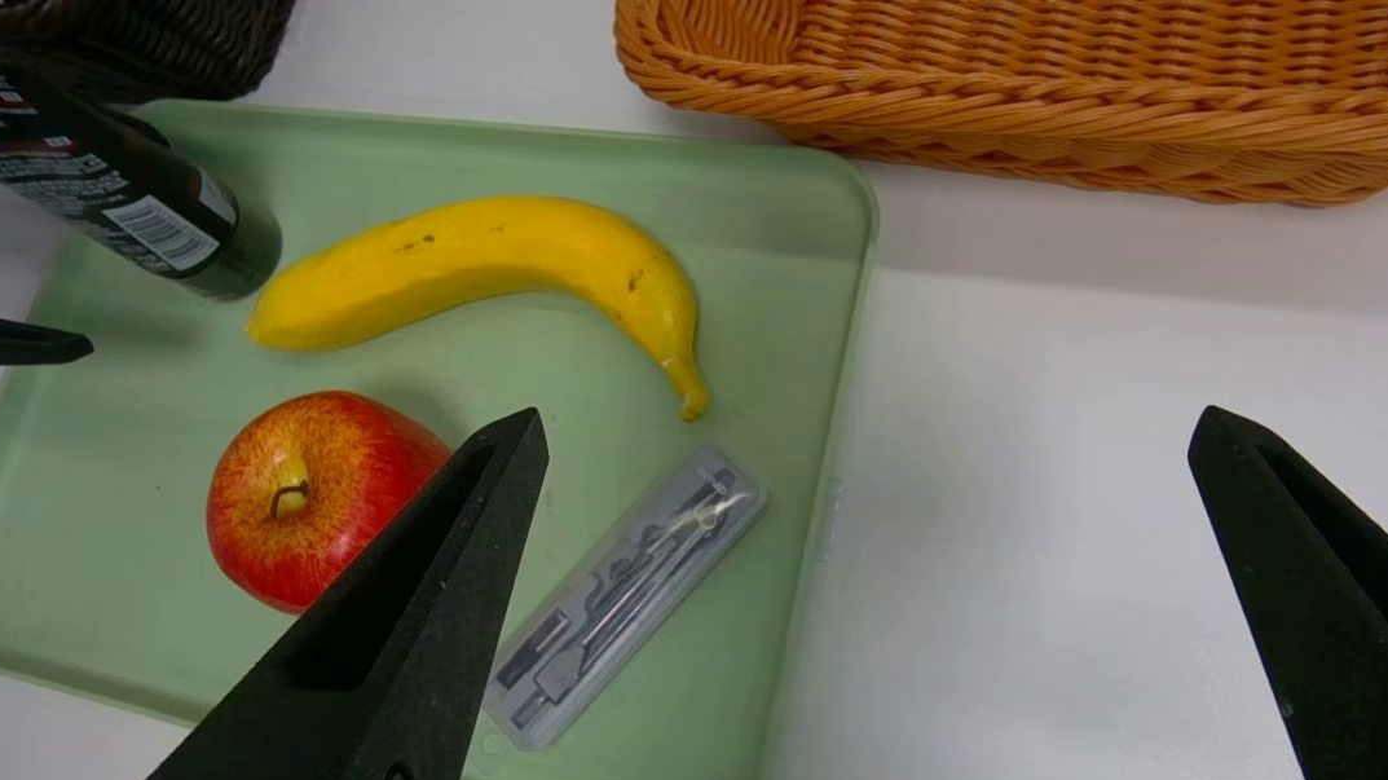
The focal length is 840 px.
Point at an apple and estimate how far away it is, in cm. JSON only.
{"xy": [329, 463], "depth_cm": 27.1}
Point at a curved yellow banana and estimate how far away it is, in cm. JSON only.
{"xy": [484, 247], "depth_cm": 32.1}
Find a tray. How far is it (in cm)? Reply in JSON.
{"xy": [105, 616], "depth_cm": 35.2}
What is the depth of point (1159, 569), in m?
0.28
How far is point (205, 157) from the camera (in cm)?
40.5
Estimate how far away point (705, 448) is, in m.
0.31
